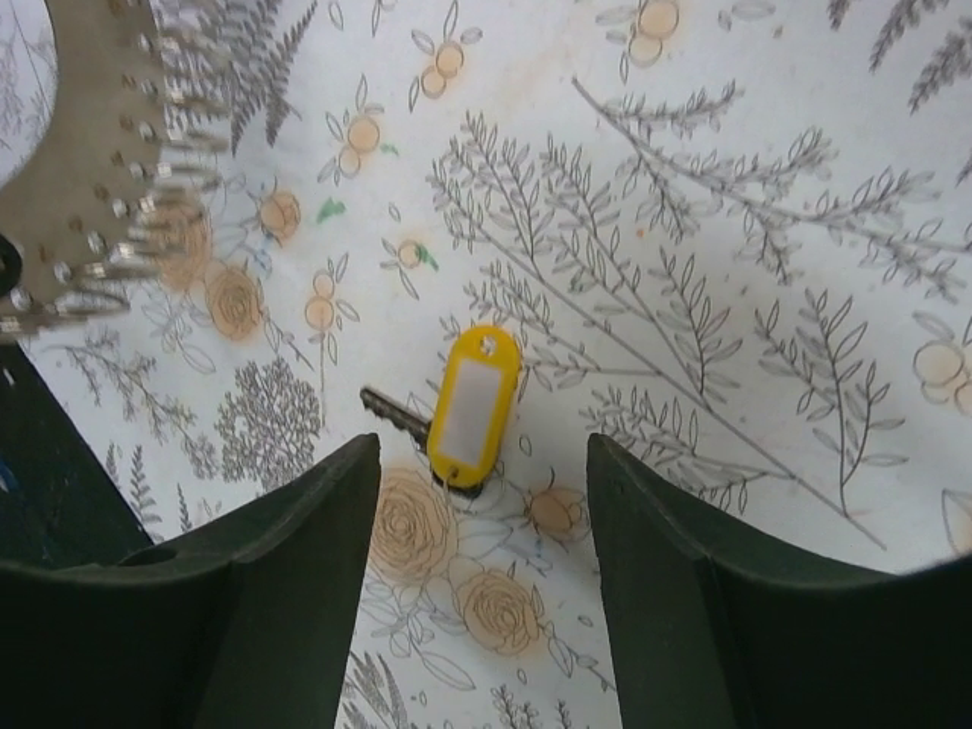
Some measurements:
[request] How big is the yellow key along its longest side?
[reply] 50 mm.
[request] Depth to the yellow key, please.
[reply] 178 mm.
